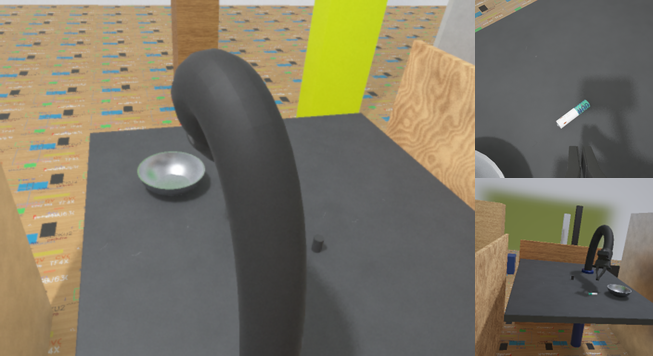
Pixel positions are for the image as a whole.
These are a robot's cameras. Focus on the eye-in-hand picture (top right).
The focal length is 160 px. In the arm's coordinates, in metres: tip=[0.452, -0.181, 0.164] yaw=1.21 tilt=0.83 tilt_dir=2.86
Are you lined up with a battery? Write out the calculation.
Battery: pixel (572, 113)
Going straight down, the gripper lands at: (578, 162)
Gap right in the picture ≈ -0.003 m
Gap up in the picture ≈ 0.049 m
Picture right, in the arm's axes = (cos(yaw), sin(yaw)) = (cos(1.21), sin(1.21)) = (0.353, 0.936)
Picture up, in the arm's axes = (-sin(yaw), cos(yaw)) = (-0.936, 0.353)
Move = gap right × picture right + gap up × picture up = -0.003 × (0.353, 0.936) + 0.049 × (-0.936, 0.353) = (-0.047, 0.014) m
Goal = tip + move = (0.452, -0.181) + (-0.047, 0.014) = (0.405, -0.167) m
Distance to move = √((-0.047)² + 0.014²) = 0.049 m
Lined up (within 0.02 m)? 0.049 ≥ 0.02, so no
